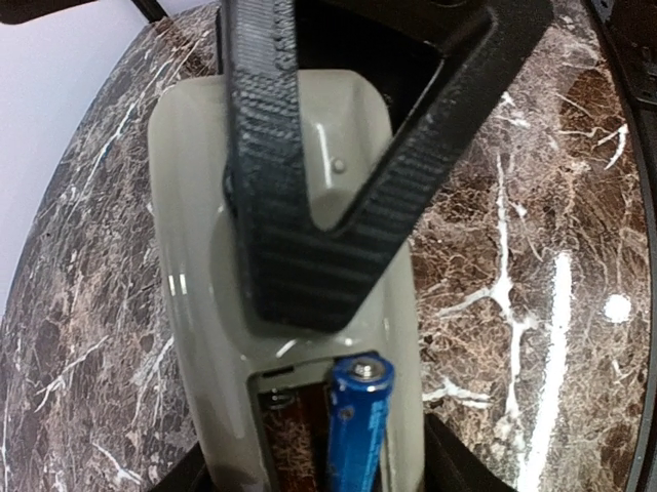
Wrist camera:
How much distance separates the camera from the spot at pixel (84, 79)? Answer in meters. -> Somewhere near 0.478 m.
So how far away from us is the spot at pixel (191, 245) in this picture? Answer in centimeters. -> The spot at pixel (191, 245) sits about 5.6 cm away.
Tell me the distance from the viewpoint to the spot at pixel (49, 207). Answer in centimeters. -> I'd say 40.2 cm.
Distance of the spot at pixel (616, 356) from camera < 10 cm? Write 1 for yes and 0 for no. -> 0
